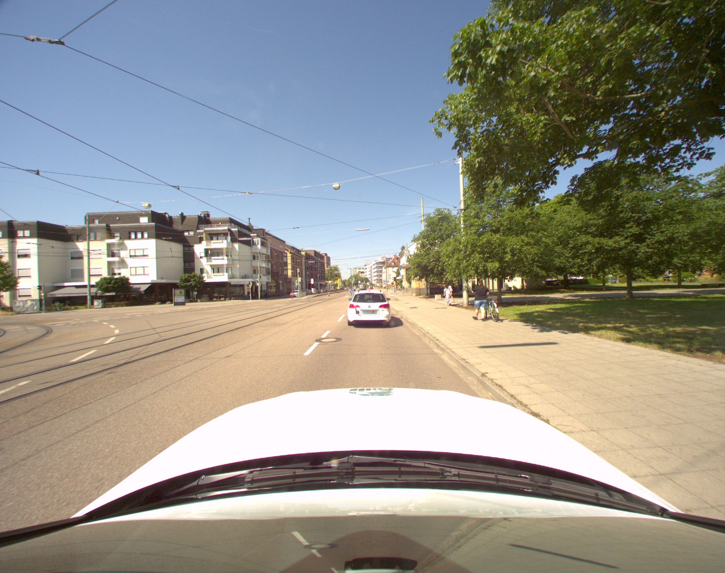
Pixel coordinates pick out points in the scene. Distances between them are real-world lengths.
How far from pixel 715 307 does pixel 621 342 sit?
999 cm

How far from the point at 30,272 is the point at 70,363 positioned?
170 feet

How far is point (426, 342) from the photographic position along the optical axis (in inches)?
297

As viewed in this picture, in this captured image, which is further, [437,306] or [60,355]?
[437,306]

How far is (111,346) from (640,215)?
25937 millimetres

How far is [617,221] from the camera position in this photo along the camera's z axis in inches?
658

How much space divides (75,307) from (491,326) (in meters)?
49.2

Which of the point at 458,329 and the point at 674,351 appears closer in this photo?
the point at 674,351

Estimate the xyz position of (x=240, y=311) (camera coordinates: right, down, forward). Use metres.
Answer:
(-10.18, 2.13, 21.81)

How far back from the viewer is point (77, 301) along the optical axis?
138 ft

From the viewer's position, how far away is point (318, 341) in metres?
7.95

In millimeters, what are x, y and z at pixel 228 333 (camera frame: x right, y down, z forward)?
(-5397, 1851, 10506)

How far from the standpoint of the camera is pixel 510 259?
15.7 metres

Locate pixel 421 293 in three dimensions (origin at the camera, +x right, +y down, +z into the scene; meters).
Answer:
(7.06, 1.12, 35.81)

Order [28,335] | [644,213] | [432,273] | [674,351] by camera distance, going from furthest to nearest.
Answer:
[432,273], [644,213], [28,335], [674,351]

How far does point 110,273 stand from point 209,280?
13.5 meters

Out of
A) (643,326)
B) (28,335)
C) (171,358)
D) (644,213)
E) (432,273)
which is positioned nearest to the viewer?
(171,358)

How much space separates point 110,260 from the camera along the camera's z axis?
135 ft

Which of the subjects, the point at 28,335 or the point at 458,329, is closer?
the point at 458,329

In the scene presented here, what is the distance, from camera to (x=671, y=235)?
1417 cm

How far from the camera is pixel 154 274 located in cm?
4176

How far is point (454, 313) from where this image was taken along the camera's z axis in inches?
527

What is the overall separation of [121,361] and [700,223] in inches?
1022
